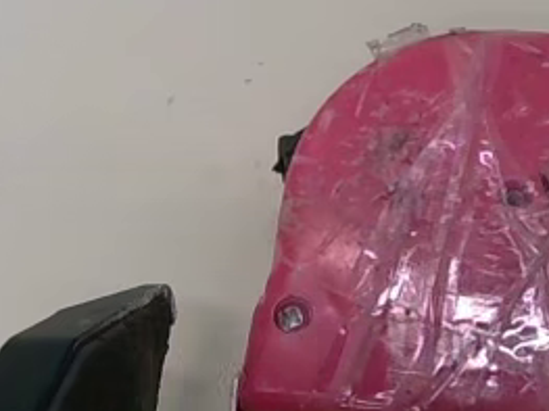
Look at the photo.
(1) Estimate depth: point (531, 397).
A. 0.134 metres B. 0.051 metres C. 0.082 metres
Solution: C. 0.082 metres
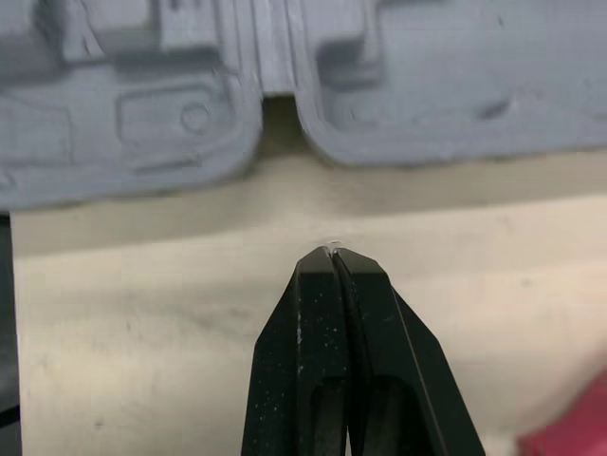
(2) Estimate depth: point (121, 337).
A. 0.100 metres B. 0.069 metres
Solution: A. 0.100 metres
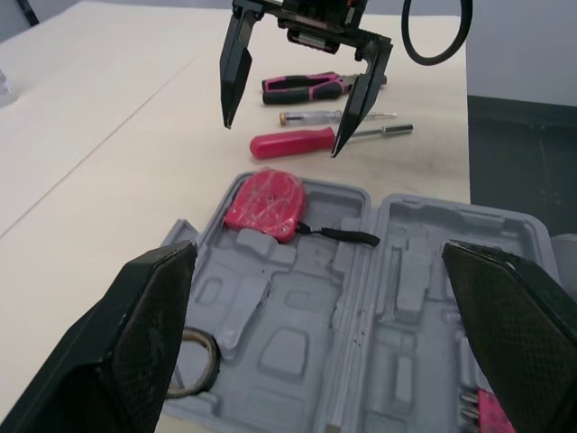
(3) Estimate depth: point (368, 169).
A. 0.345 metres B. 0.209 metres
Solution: A. 0.345 metres
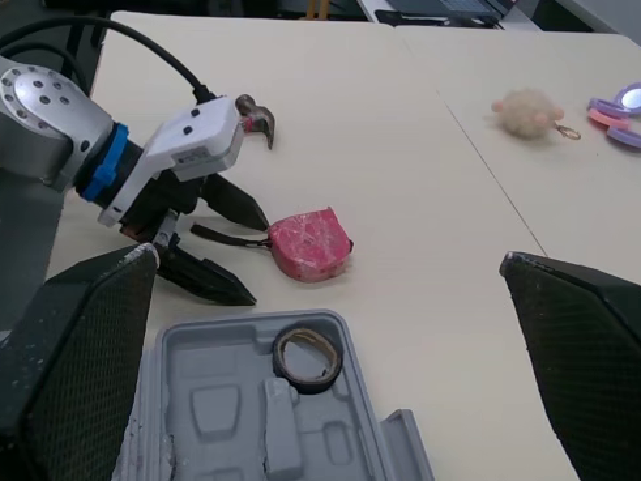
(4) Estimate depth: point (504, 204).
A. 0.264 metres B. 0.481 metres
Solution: B. 0.481 metres
